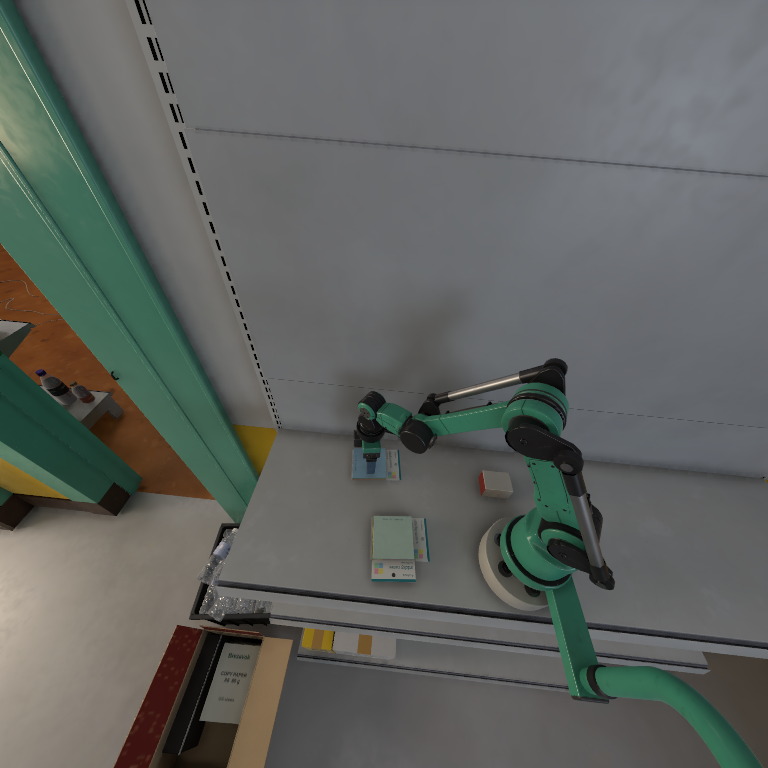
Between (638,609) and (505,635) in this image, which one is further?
(505,635)

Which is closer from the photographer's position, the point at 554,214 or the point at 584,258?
the point at 554,214

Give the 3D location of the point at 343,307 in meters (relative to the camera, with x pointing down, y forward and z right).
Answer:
(-0.125, 0.489, -0.066)

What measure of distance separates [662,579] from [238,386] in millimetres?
1018

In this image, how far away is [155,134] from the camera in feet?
1.402

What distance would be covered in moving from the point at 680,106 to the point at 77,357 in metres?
3.635

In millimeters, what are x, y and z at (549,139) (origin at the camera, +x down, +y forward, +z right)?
(-261, 319, 177)

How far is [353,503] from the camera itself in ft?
2.078

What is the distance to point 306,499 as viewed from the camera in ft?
2.079

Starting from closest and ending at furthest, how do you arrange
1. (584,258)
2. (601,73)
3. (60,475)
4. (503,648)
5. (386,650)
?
1. (601,73)
2. (584,258)
3. (503,648)
4. (386,650)
5. (60,475)

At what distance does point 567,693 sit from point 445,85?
2.028m

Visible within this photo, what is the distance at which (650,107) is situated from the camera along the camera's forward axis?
0.296 metres

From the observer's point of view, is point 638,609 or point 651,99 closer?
point 651,99

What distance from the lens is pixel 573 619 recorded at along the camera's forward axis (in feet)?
1.453

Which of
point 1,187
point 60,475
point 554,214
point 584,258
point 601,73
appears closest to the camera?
point 601,73

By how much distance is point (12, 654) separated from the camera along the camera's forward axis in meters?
1.269

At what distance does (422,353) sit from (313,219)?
0.273 m

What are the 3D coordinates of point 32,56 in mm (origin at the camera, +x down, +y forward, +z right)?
(-402, 367, -431)

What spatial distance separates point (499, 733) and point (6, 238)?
2.123m

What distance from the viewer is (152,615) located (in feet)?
4.536

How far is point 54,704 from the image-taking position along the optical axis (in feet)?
3.867

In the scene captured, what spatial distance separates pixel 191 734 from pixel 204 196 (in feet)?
5.609

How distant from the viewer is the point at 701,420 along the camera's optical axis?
60.6 cm
